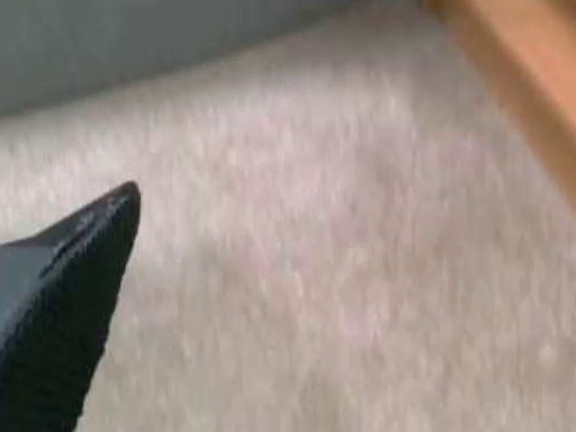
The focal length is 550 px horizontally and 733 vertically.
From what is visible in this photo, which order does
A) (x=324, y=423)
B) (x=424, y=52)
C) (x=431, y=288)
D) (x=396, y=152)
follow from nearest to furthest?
1. (x=324, y=423)
2. (x=431, y=288)
3. (x=396, y=152)
4. (x=424, y=52)

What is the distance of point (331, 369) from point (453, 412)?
3.73 inches

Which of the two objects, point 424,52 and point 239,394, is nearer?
point 239,394

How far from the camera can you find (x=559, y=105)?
18.75 inches

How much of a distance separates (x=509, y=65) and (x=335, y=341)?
301mm

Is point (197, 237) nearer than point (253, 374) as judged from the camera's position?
No

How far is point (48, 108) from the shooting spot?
66.8cm

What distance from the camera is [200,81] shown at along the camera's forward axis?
671 mm

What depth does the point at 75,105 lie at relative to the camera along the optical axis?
66.5 centimetres

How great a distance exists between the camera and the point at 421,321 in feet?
1.451

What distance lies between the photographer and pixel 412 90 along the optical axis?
24.71 inches

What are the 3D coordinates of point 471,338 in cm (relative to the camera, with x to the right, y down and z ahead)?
(14.8, 7.3, 42.9)

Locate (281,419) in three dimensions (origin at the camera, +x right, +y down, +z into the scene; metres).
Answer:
(-0.003, 0.111, 0.407)

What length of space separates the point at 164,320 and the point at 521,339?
0.956 ft

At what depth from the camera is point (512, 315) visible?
1.433 ft

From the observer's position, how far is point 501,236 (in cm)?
48.7

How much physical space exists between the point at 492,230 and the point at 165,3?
425 mm

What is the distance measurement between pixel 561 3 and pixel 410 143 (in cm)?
20.7

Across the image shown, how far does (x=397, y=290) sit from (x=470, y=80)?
26.2cm

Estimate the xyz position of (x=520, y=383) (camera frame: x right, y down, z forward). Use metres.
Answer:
(0.176, 0.094, 0.402)

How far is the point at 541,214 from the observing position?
0.497 m

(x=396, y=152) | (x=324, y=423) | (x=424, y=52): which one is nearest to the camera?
(x=324, y=423)
